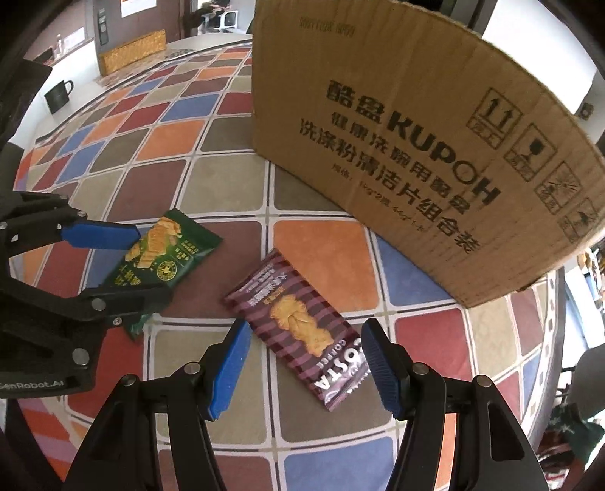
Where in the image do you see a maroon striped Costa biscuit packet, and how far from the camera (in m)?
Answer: (303, 329), 0.124 m
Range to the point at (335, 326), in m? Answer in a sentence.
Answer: That's 0.127 m.
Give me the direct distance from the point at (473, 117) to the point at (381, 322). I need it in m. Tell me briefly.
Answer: Straight line: 0.127 m.
